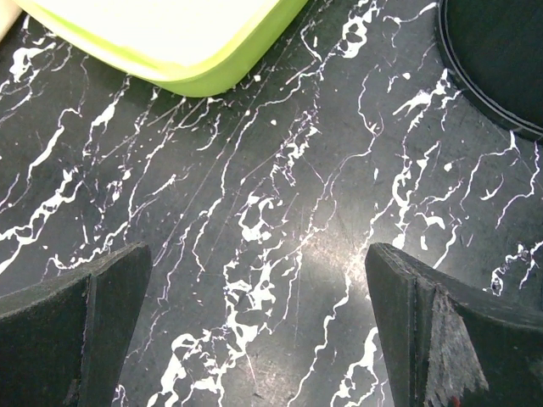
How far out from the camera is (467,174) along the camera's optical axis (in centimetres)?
30.1

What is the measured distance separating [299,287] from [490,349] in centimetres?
24.1

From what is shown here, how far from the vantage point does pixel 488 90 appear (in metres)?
0.297

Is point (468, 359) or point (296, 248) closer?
point (468, 359)

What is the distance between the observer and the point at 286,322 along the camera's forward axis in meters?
0.299

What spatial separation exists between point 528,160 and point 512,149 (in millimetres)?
15

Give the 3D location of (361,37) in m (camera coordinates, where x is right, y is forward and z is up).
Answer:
(0.084, 0.341, 0.155)

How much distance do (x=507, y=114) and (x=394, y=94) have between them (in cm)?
9.2

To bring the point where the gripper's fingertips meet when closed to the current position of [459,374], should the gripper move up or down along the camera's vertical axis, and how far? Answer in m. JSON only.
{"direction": "down", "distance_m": 0.018}

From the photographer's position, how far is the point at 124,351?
0.120 meters

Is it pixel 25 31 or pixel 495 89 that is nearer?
pixel 495 89

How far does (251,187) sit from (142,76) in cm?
12.4

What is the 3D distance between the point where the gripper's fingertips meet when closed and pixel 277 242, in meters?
0.165

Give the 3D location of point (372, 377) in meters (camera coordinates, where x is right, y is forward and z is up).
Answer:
(0.078, 0.280, -0.135)

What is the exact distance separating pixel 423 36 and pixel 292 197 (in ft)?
0.625

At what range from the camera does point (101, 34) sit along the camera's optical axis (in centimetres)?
25.8

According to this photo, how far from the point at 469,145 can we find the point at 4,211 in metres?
0.435

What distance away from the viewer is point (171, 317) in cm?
31.4

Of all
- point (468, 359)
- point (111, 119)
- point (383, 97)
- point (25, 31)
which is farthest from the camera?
point (25, 31)

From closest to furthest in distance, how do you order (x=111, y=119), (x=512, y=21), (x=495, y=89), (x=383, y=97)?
(x=512, y=21), (x=495, y=89), (x=383, y=97), (x=111, y=119)

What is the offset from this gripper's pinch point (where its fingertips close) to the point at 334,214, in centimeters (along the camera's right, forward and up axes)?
(5.9, 16.2, 0.9)

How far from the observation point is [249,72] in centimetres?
35.1

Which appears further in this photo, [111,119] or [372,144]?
[111,119]

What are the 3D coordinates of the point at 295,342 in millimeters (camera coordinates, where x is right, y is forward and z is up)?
(20, 294, -112)

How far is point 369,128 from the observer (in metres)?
0.322

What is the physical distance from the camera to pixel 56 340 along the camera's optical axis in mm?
83

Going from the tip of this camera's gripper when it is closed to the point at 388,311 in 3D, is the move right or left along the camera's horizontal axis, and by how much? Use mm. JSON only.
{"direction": "right", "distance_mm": 44}
